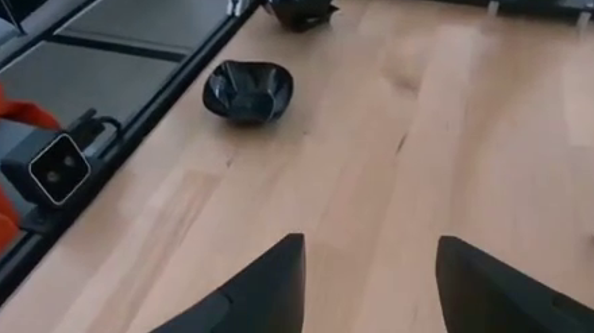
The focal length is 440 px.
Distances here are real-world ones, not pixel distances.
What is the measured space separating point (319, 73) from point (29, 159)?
27.5 centimetres

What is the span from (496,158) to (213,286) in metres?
0.250

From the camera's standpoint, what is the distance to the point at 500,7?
53.7cm

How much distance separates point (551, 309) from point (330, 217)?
0.271 m

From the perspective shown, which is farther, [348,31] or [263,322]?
[348,31]

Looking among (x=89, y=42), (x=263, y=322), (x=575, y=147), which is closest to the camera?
(x=263, y=322)

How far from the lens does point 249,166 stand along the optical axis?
384 millimetres

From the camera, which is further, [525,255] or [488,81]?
[488,81]

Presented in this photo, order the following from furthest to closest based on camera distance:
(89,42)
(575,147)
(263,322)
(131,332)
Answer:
(89,42), (575,147), (131,332), (263,322)

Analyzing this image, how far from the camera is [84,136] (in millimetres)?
377

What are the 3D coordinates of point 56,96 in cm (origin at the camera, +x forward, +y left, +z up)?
(198.3, 102.3, 29.7)

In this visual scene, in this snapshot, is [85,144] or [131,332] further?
[85,144]

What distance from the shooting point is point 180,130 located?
16.83 inches

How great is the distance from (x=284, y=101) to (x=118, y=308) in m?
0.223

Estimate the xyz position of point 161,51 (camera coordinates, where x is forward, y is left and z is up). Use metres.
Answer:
(2.177, 0.637, 0.542)

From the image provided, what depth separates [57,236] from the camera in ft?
1.147

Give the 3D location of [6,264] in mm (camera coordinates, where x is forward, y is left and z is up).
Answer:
(328, 207, -71)

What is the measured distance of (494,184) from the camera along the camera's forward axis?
0.343 metres

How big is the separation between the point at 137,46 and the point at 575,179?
87.38 inches

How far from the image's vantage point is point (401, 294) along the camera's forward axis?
11.17 inches

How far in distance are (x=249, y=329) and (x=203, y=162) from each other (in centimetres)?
34.1

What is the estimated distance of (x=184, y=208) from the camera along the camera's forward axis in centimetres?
35.6

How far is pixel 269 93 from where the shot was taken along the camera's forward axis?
421 millimetres
